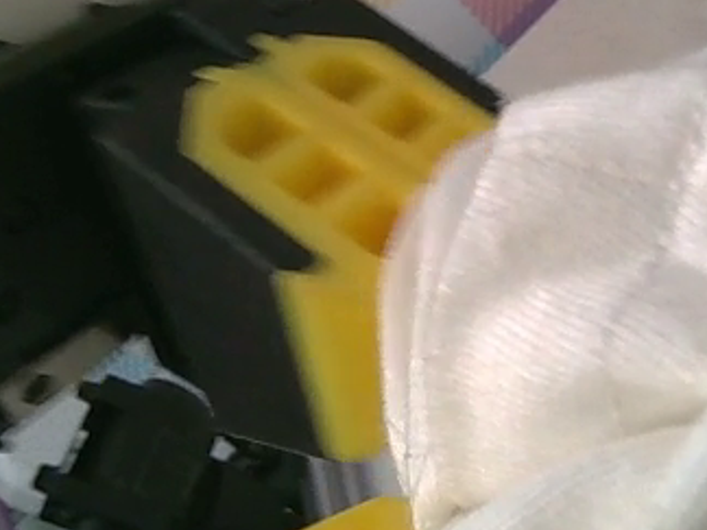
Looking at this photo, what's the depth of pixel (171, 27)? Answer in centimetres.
Approximately 13.7 centimetres.
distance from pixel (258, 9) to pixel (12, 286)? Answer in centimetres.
Approximately 5.7 centimetres.
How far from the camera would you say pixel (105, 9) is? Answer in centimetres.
Approximately 14.5 centimetres.
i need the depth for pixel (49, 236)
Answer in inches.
Approximately 5.4 inches.
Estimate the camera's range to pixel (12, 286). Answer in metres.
Approximately 0.136 metres.
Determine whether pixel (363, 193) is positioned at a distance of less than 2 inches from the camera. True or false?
False.
